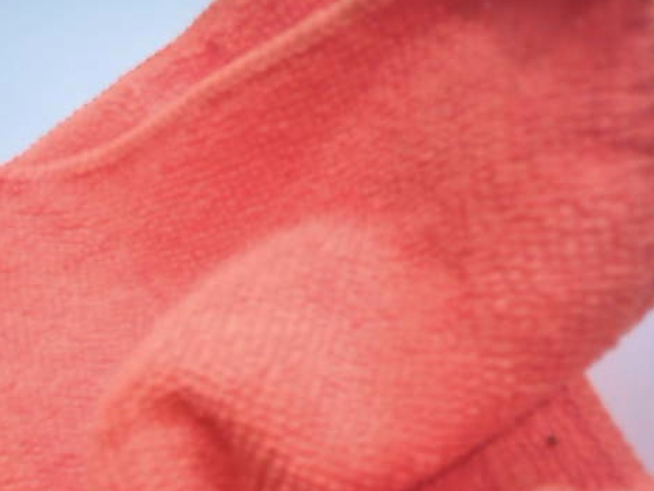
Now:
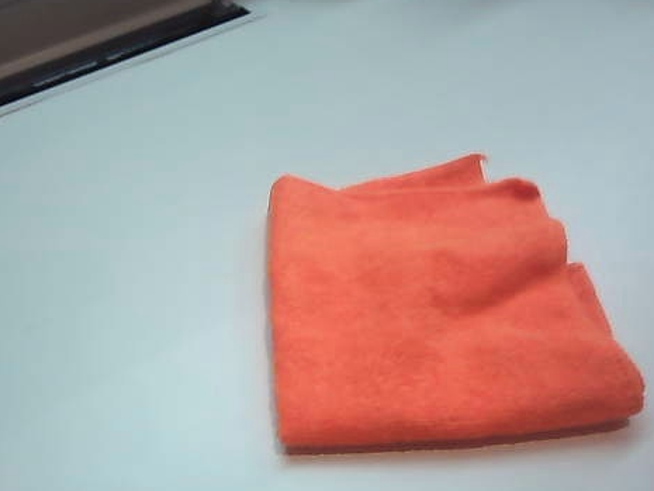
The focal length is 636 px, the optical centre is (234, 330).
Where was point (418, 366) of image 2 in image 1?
out of view
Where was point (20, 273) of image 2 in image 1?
out of view
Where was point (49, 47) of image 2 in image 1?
out of view
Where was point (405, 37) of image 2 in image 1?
out of view
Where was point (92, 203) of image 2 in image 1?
out of view
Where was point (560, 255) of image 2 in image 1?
out of view
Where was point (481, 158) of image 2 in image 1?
out of view
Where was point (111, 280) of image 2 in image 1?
out of view
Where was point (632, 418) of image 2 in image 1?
out of view
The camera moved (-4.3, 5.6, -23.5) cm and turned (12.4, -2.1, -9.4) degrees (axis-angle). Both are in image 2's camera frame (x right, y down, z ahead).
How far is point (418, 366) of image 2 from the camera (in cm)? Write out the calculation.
In image 1: out of view, so can't triangulate
Depth ≈ 28.8 cm
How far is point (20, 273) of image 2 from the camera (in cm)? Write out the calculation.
In image 1: out of view, so can't triangulate
Depth ≈ 39.3 cm
